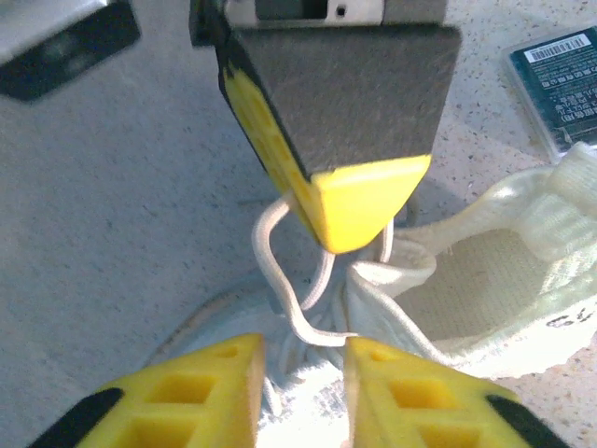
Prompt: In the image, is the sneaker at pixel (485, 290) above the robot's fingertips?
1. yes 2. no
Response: 1

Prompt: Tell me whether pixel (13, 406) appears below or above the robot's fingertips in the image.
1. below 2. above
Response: 1

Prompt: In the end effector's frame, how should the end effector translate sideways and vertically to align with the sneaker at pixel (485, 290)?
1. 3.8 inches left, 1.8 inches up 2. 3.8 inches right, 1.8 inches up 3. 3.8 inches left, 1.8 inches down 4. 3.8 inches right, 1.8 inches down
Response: 4

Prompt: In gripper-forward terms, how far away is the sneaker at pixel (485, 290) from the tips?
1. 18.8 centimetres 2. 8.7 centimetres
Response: 2

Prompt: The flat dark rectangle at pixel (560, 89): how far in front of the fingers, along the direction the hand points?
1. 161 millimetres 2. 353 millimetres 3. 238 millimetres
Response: 1

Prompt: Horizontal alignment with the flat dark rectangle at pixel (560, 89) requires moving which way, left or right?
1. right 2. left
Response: 1

